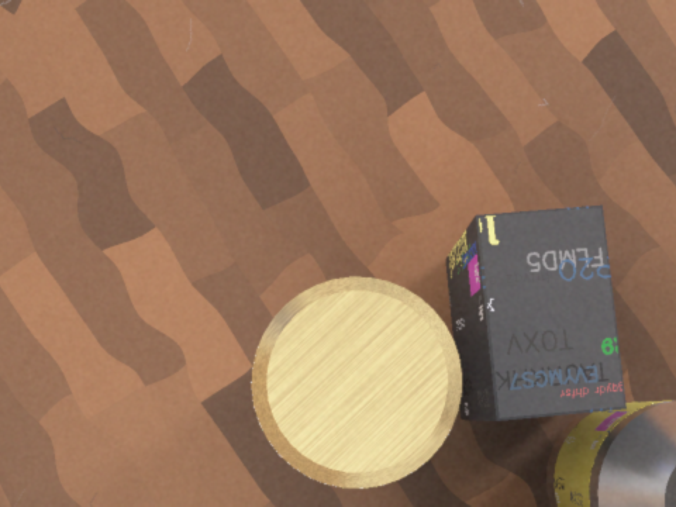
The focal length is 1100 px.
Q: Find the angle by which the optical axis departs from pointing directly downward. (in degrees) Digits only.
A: 8
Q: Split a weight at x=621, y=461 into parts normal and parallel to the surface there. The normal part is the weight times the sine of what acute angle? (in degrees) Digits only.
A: 33
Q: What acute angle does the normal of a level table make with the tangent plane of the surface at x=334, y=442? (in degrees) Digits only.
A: 90
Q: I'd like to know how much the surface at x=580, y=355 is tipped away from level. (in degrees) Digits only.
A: 0
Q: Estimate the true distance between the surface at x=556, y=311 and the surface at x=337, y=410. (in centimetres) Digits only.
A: 8.0
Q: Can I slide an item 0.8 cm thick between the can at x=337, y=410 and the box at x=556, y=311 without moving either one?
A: Yes.
